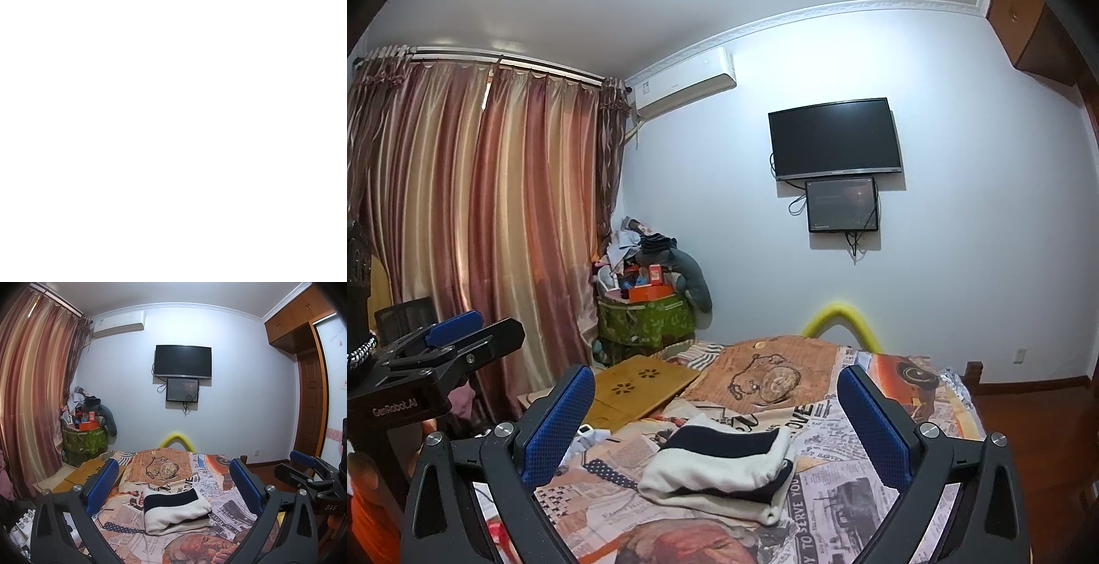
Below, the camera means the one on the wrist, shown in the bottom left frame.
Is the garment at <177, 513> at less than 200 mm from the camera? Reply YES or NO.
NO.

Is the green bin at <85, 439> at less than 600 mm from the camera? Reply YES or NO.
NO.

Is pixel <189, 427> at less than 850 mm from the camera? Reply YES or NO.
NO.

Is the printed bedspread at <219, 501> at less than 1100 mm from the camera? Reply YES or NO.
YES.

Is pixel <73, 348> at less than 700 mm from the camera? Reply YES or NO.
NO.

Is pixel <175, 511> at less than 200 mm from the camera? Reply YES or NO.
NO.

